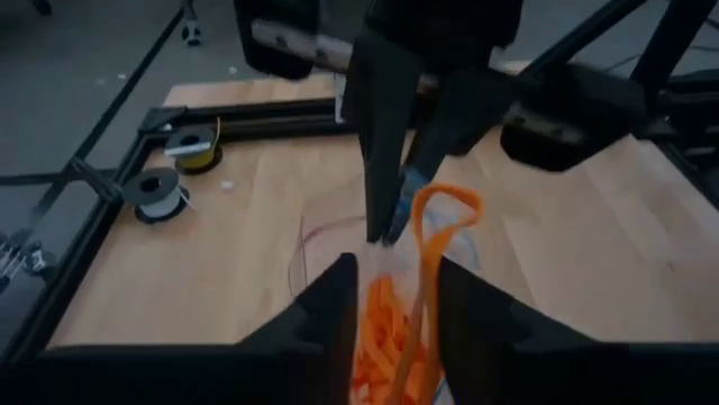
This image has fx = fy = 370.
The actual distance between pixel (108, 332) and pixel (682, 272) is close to 574 mm.
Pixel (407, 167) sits 150 mm from the camera.
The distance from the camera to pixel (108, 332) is 350 mm.
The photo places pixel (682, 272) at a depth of 364 mm.
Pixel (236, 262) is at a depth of 398 mm.
